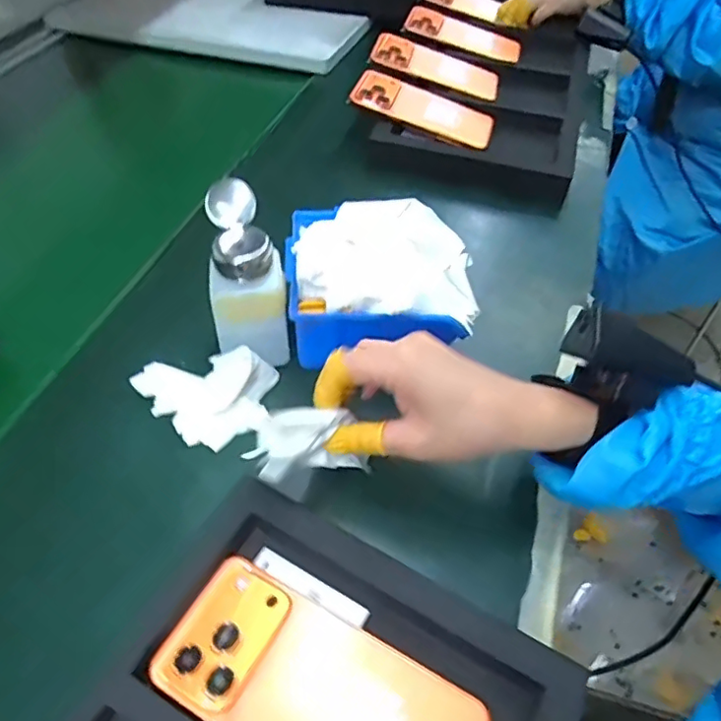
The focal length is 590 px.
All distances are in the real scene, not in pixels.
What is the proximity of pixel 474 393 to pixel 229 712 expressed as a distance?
0.208 meters

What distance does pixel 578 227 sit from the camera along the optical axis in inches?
24.07

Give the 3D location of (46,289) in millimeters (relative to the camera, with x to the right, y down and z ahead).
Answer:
(-419, -95, 784)

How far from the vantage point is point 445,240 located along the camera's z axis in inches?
18.53

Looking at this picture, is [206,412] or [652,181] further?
[652,181]

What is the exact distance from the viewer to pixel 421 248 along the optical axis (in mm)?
445

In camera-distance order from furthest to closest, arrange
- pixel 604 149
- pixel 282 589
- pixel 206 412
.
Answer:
1. pixel 604 149
2. pixel 206 412
3. pixel 282 589

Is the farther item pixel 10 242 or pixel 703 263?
pixel 703 263

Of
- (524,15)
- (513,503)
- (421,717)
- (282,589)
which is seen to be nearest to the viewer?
(421,717)

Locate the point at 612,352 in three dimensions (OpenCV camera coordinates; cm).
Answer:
(14.1, -0.5, 32.9)

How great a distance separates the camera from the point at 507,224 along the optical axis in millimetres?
600

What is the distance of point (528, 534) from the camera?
0.372 meters

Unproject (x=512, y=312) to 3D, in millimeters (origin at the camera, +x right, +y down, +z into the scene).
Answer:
(155, -49, 600)

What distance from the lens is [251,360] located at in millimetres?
426

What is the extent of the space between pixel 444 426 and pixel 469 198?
357mm

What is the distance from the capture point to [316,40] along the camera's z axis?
30.80 inches

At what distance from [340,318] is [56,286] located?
553mm

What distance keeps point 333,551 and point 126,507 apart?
0.482ft

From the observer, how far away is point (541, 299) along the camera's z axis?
1.946 feet

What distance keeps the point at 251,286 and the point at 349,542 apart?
0.179 metres

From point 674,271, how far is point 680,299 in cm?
7.7

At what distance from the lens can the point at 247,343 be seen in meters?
0.433
